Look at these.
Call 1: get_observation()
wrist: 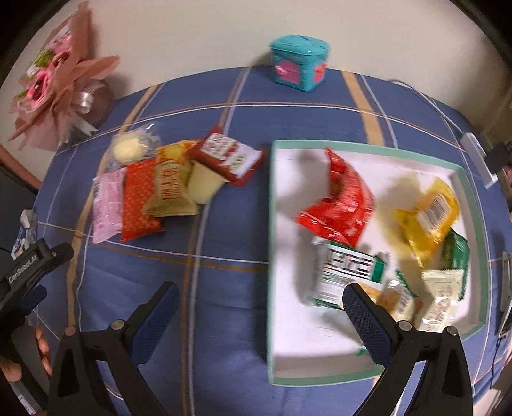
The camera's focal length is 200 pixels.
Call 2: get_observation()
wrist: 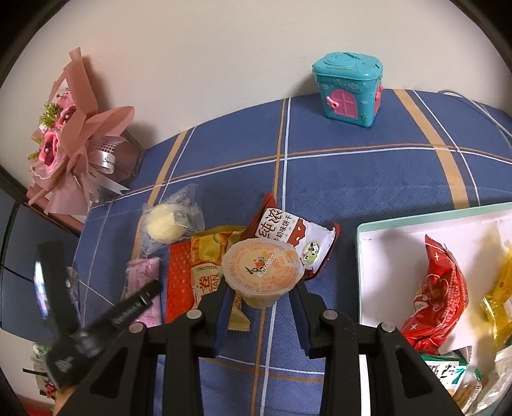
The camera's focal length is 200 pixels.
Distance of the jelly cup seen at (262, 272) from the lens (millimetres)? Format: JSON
{"result_mm": 107}

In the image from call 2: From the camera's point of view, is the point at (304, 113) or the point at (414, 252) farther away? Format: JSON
{"result": "point at (304, 113)"}

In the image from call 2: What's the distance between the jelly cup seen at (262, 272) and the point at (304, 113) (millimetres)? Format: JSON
{"result_mm": 252}

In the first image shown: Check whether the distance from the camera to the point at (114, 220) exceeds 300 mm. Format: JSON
{"result": false}

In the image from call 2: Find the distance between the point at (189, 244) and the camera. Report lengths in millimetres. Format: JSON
{"result_mm": 221}

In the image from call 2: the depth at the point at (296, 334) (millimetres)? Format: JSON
{"result_mm": 147}

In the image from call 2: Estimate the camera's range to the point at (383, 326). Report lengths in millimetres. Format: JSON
{"result_mm": 65}

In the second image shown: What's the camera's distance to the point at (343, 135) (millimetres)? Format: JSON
{"result_mm": 212}

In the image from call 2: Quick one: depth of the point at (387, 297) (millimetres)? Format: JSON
{"result_mm": 129}

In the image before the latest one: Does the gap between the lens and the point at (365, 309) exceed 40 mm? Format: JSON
{"result": true}

